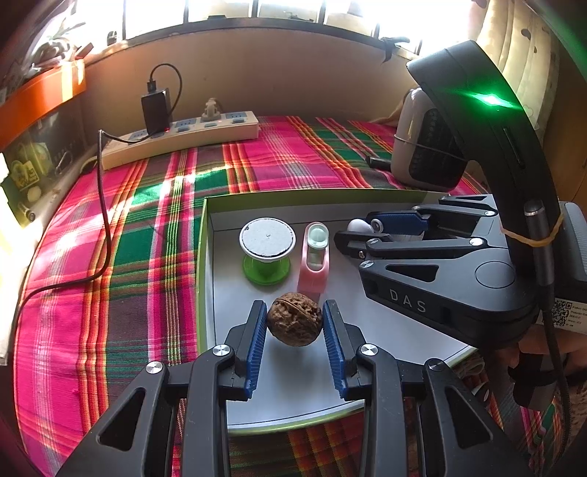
(1) Suppose someone stood far beyond both objects, looking straight back toward the camera. Which would be farther from them, the walnut or the power strip?
Solution: the walnut
(2) Applying a synthetic depth-of-field filter focused right near the lens, which would lose less detail, the power strip or the walnut?
Solution: the walnut
